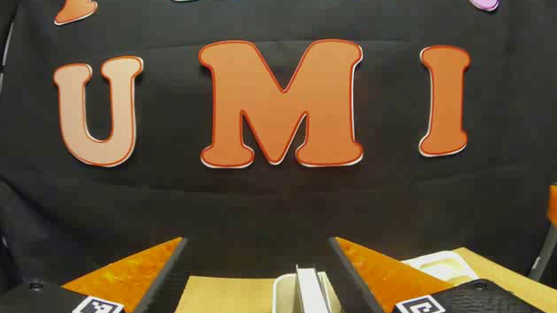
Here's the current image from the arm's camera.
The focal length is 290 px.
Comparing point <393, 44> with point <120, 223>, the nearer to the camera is point <393, 44>.
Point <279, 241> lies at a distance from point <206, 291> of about 0.26 meters.
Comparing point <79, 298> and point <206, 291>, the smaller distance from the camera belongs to point <79, 298>.
